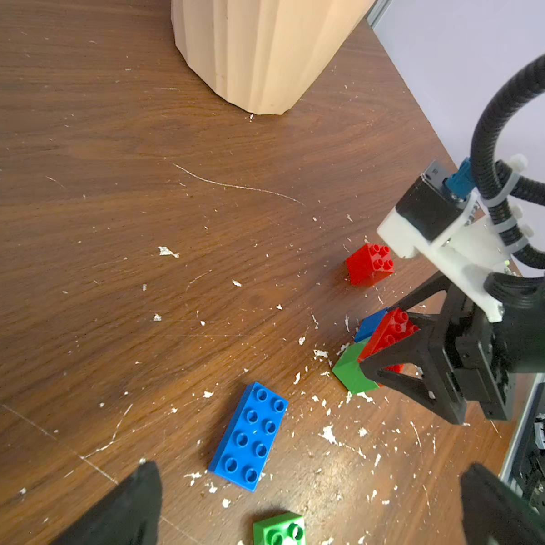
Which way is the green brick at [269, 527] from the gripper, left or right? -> left
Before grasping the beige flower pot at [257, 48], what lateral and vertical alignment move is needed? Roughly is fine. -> 5 cm left, then 15 cm up
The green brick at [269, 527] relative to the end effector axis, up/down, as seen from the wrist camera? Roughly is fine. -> 14 cm down
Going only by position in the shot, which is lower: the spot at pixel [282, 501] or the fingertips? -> the spot at pixel [282, 501]
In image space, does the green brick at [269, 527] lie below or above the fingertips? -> below
